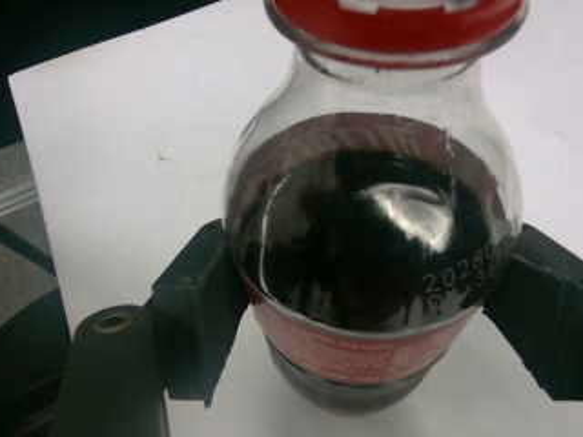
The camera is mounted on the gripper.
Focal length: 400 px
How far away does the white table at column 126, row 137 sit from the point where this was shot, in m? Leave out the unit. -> 0.306
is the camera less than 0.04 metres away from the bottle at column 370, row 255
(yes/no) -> no
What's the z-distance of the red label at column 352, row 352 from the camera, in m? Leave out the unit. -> 0.077
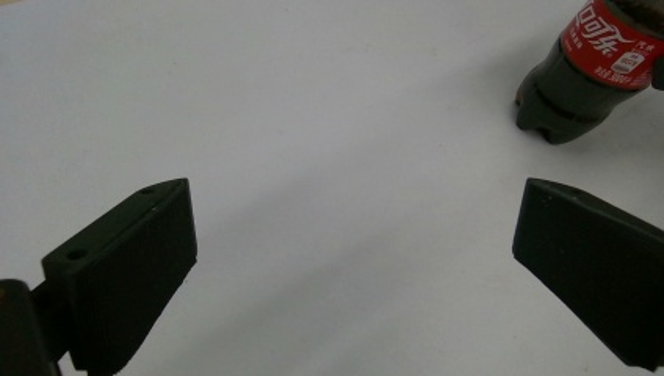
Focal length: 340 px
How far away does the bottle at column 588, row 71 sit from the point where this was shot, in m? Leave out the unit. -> 0.215
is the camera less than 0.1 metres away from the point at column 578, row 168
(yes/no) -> no
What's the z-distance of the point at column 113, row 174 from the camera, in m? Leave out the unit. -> 0.216
